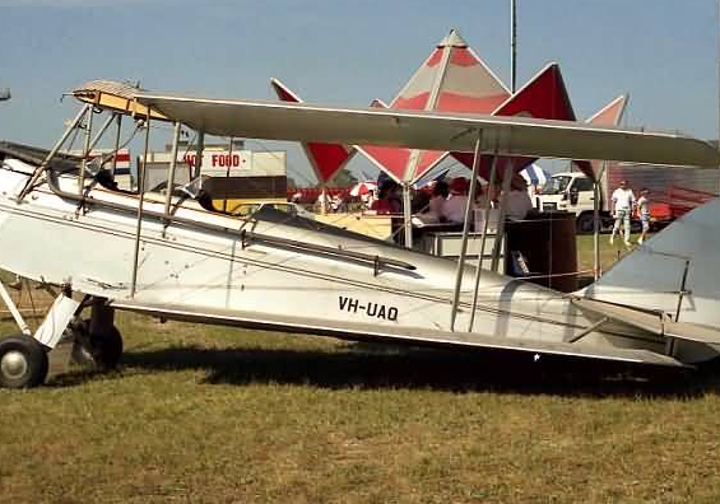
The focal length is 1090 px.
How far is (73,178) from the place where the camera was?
10.3 meters

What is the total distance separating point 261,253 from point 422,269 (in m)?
1.44

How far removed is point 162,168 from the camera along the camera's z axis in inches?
522

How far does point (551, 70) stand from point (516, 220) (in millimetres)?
6136

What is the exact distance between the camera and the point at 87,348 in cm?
1095

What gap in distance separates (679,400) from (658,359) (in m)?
0.49

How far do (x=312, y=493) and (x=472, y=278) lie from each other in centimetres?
367

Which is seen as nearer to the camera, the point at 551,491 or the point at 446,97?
the point at 551,491

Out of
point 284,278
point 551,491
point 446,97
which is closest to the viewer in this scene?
point 551,491

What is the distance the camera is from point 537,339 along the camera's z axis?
31.1 feet

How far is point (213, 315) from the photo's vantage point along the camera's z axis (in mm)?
9270

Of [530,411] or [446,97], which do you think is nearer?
[530,411]

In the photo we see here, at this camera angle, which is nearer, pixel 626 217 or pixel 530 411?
pixel 530 411

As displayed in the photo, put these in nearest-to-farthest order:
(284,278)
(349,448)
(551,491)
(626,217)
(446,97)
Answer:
1. (551,491)
2. (349,448)
3. (284,278)
4. (446,97)
5. (626,217)

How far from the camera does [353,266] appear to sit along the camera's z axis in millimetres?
9663

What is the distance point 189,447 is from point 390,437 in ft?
4.77

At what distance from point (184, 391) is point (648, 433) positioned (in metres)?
4.02

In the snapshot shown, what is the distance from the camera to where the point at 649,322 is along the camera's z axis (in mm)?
9233

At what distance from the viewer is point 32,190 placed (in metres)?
10.1

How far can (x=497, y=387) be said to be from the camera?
977cm

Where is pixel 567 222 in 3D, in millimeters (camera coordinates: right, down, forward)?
(2458, -354, 12968)

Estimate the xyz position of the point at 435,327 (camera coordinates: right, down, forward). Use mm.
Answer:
(650, 656, 9462)

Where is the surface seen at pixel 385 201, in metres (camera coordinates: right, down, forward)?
(0.39, -0.78, 16.94)
